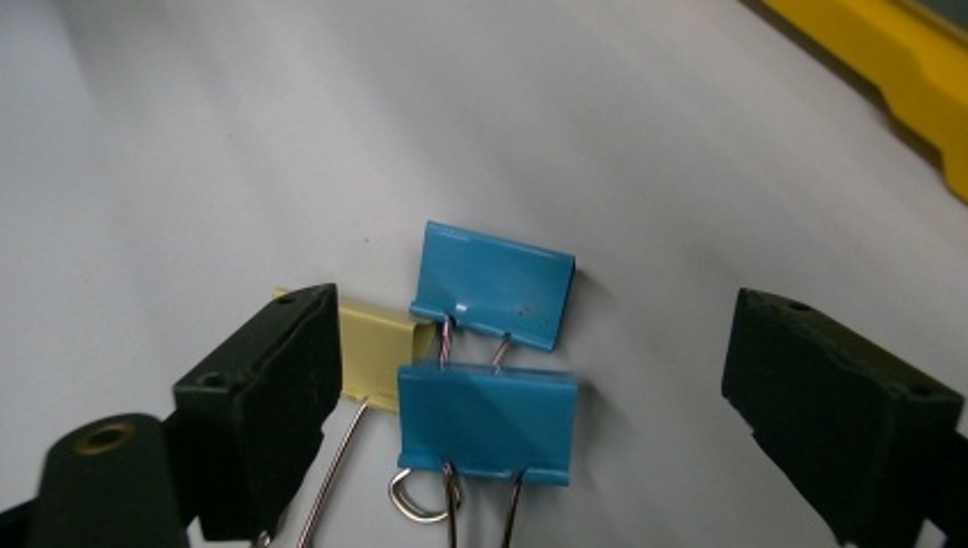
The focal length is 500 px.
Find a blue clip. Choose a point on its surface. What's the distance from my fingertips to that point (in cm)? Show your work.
Where the fingertips would meet: at (522, 303), depth ≈ 11.2 cm
Blue clip: at (496, 281), depth ≈ 13.3 cm
Ahead = object depth - fingertip depth = 13.3 - 11.2 = 2.1 cm
Right of the fingertips ≈ -0.5 cm
Down from the fingertips ≈ -0.4 cm
Straight-line distance = √(ahead² + right² + down²) = √(2.1² + (-0.5)² + (-0.4)²) = 2.2 cm
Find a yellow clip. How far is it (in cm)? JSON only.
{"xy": [384, 339], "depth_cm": 12.8}
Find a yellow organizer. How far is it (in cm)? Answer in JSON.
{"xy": [898, 42], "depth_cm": 13.4}
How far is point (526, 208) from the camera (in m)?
0.157
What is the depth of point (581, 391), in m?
0.134
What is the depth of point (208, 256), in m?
0.167
